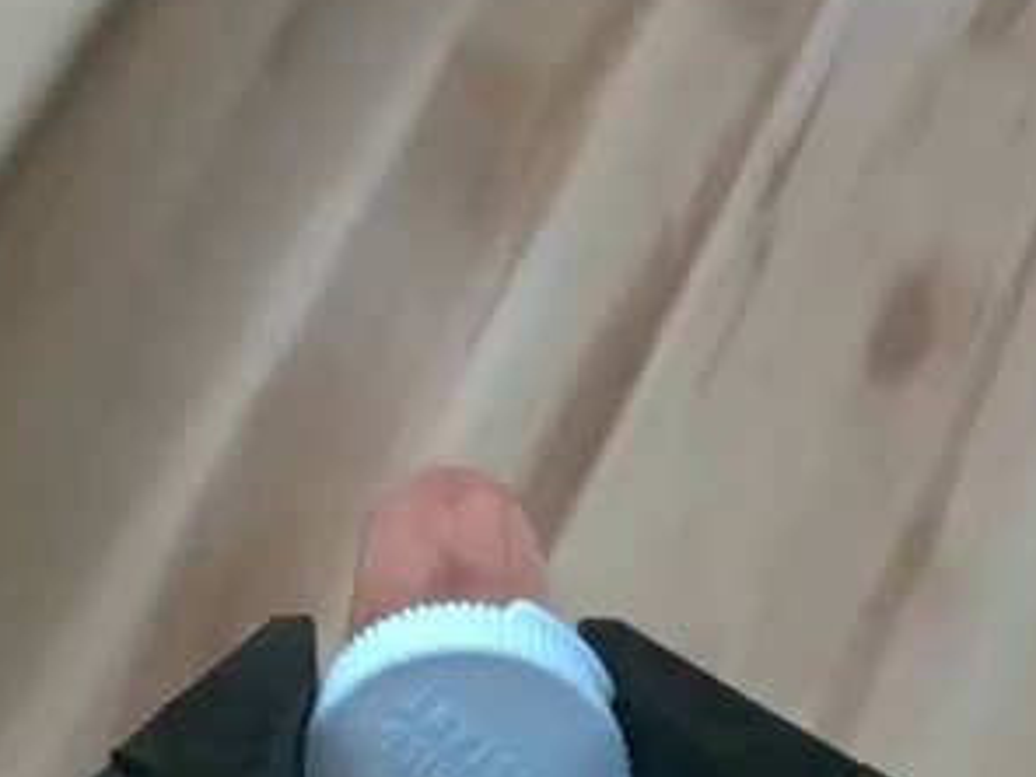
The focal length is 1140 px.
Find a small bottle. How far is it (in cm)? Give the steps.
Pixel: (456, 757)
Edges: (313, 707), (610, 707)
Apparent size = 610 − 313 = 297 px
Real size ≈ 2.3 cm
Depth = focal length × real size / apparent size = 1140 × 2.3 / 297 = 8.8 cm
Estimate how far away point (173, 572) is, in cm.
30.4
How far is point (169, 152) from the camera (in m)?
0.305
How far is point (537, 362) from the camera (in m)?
0.321
